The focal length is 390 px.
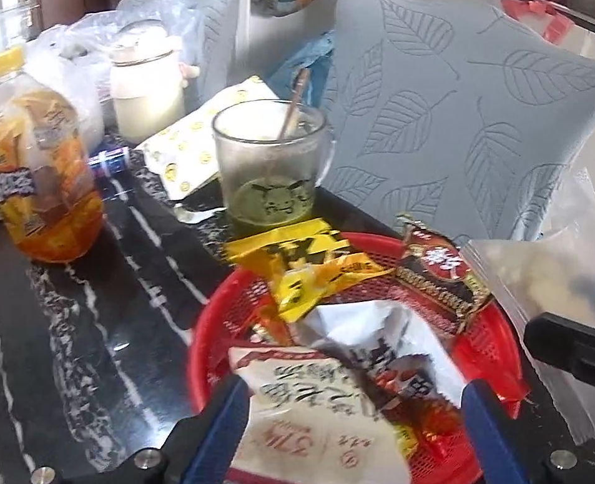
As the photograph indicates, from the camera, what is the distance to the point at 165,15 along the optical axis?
573 mm

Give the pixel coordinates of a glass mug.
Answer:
(270, 166)

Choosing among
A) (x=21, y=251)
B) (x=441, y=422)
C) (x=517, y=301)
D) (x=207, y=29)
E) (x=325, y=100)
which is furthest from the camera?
(x=325, y=100)

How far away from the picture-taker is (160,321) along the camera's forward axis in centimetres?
27.3

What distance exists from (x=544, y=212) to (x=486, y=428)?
0.459 m

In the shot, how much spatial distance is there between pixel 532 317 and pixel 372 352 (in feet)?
0.230

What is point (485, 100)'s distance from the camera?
0.460 m

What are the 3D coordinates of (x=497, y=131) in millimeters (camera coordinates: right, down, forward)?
(264, -156, 453)

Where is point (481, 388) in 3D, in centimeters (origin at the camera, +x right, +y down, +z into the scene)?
(5.3, 4.2, 9.6)

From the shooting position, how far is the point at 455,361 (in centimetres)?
18.4

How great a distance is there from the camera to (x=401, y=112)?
0.537 meters

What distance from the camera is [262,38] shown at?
1843 mm

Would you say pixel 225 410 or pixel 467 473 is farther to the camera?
pixel 467 473

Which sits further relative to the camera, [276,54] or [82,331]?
[276,54]

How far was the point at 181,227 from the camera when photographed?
0.353 meters

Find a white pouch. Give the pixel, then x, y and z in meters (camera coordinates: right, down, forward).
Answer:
(316, 423), at (0.006, 0.067, 0.131)

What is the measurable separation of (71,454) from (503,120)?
22.84 inches

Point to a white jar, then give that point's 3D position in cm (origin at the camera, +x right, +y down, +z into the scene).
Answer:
[148,85], at (-18.9, -19.5, 42.4)

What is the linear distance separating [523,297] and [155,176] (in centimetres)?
40.2

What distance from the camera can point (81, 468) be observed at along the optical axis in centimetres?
18.3

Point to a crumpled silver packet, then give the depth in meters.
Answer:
(379,326), 0.165 meters

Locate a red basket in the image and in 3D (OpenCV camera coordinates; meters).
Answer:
[196,360], at (-0.053, 0.058, 0.184)

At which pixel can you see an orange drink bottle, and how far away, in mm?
[42, 172], 253 mm
